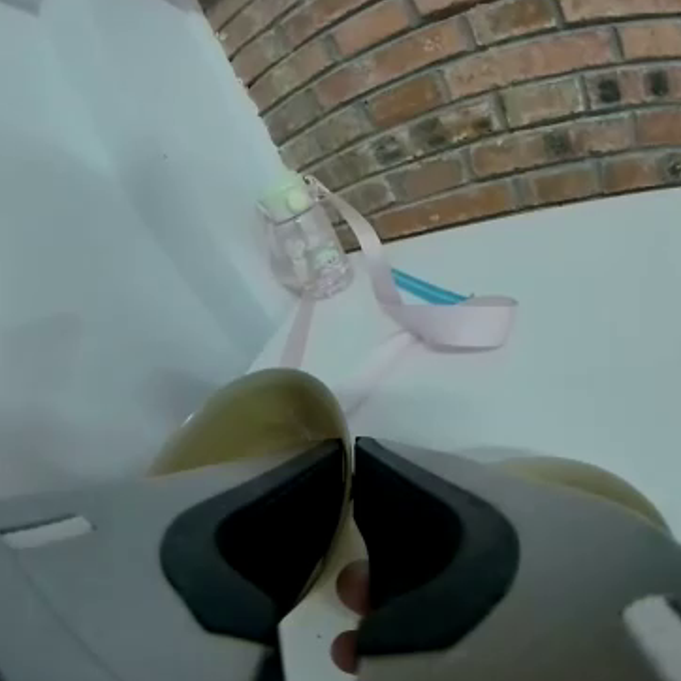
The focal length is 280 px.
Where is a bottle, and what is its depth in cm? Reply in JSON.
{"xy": [309, 264], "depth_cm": 38.9}
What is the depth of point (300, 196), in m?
0.342
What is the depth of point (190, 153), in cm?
34.3
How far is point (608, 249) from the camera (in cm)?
24.6
